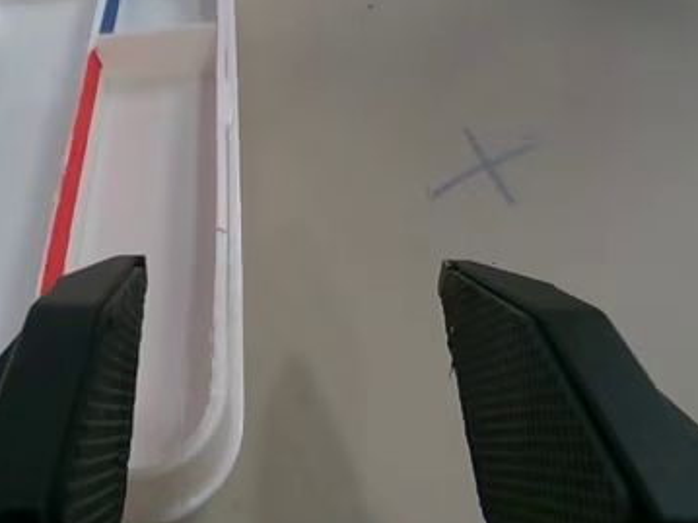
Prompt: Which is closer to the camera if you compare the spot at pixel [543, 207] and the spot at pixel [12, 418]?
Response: Looks like the spot at pixel [12, 418].

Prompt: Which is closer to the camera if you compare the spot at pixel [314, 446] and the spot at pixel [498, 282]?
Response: Looks like the spot at pixel [498, 282].

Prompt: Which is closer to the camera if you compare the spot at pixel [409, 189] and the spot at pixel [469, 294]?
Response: Looks like the spot at pixel [469, 294].

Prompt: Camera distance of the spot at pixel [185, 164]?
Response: Maybe 19.3 cm.

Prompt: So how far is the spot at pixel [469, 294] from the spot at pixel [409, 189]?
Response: Roughly 8.5 cm.

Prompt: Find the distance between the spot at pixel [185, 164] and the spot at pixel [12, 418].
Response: Approximately 13.6 cm.

